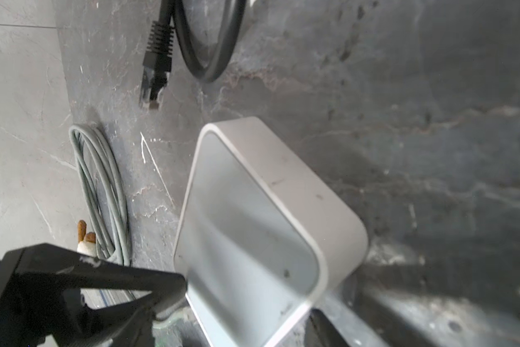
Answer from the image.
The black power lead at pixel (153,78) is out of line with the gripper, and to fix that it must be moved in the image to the right.
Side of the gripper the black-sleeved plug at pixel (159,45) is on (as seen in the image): left
